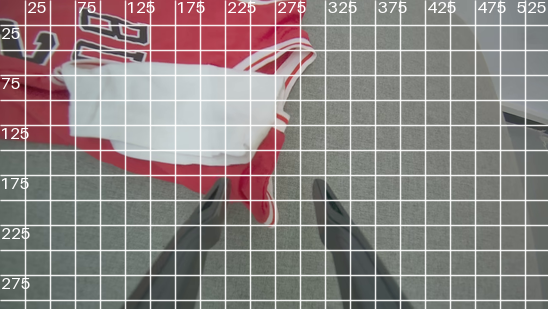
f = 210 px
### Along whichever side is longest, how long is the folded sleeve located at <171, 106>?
Around 11 cm long.

